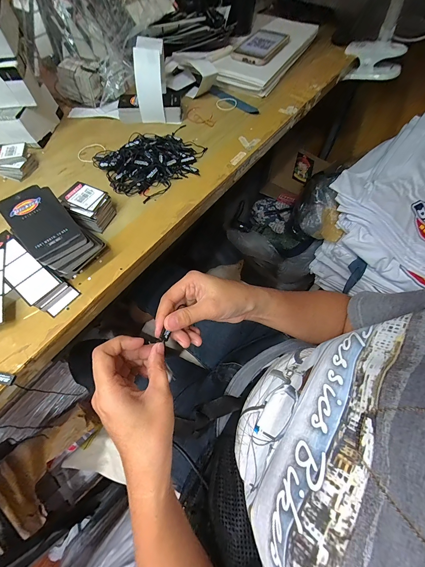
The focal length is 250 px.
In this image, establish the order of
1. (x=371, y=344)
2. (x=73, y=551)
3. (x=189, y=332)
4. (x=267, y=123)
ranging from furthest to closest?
1. (x=73, y=551)
2. (x=267, y=123)
3. (x=189, y=332)
4. (x=371, y=344)

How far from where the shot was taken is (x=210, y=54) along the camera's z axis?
0.522 metres

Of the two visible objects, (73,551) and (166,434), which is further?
(73,551)

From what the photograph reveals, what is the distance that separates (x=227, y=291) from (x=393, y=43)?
2.505 ft

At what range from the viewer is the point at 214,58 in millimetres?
515

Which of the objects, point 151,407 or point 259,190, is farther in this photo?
point 259,190

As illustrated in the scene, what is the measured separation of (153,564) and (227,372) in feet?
0.731

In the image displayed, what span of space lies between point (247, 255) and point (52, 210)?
0.681 metres

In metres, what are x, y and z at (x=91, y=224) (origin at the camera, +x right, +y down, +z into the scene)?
(-0.157, -0.076, 0.323)

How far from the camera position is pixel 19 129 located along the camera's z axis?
383 millimetres

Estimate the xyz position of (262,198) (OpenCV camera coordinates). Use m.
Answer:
(0.199, -0.336, 0.983)

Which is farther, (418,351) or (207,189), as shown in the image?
(207,189)

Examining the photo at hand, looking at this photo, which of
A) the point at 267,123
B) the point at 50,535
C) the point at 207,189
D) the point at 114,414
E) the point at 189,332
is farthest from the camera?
the point at 50,535

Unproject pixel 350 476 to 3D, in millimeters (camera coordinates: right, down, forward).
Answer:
(97, 136, 175)

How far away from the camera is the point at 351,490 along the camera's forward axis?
0.557 ft

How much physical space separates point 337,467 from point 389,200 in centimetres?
72.0

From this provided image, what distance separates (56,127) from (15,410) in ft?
2.377

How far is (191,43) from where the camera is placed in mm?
520

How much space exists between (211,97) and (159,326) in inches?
19.23

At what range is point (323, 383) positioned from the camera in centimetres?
23.2

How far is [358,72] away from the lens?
634 millimetres

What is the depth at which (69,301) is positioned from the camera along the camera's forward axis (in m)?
0.281

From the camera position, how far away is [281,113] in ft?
1.579
